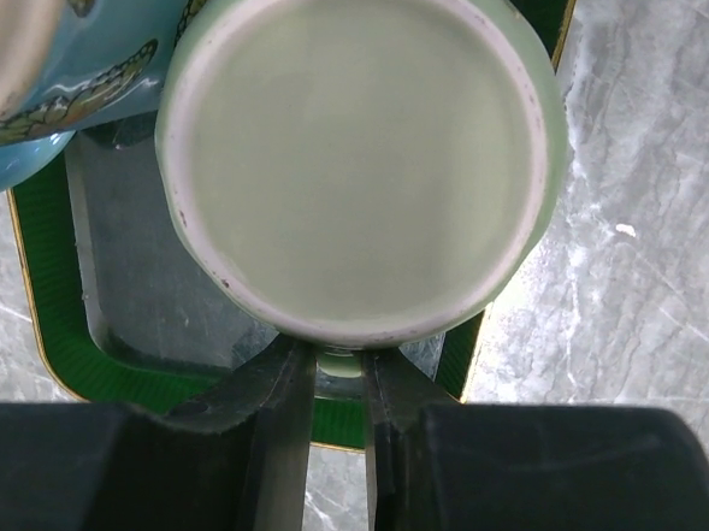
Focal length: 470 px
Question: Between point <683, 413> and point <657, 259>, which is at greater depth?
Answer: point <683, 413>

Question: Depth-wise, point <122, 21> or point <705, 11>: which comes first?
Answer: point <122, 21>

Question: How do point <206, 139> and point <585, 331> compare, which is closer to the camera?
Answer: point <206, 139>

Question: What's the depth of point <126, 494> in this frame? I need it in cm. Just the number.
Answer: 3.3

